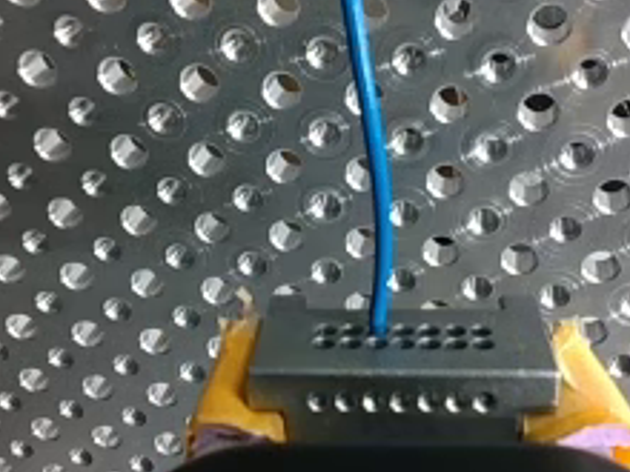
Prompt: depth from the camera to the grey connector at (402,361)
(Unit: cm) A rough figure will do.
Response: 11 cm.

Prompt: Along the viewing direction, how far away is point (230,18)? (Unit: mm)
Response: 198 mm.

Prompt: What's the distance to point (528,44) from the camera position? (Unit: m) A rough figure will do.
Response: 0.19 m.

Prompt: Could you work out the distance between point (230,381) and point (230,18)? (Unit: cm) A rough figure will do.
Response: 10 cm.

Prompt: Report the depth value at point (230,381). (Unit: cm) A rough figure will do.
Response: 12 cm.

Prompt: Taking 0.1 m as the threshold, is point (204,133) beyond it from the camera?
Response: Yes.

